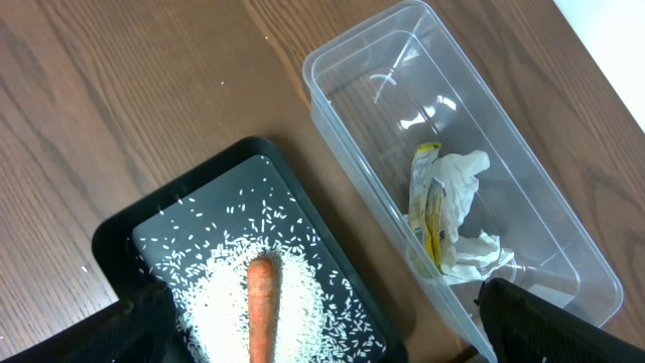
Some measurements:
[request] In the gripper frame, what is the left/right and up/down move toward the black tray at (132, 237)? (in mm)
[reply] 192 mm to the left and 121 mm down
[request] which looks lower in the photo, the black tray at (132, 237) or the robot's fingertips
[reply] the robot's fingertips
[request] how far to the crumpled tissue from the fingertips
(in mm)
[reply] about 257 mm
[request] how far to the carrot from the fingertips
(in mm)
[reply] about 244 mm
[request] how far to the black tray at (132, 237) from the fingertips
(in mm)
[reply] about 300 mm
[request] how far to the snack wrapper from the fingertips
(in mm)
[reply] about 224 mm
